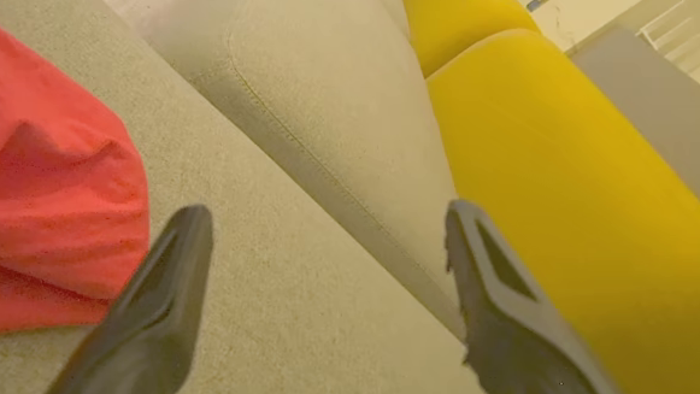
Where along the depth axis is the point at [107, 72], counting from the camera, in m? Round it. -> 0.36
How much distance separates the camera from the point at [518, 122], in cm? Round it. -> 115
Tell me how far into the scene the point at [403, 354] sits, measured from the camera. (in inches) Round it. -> 19
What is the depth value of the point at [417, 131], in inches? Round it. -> 42
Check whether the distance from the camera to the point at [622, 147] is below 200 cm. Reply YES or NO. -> YES
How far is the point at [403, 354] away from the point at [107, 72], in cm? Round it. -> 31
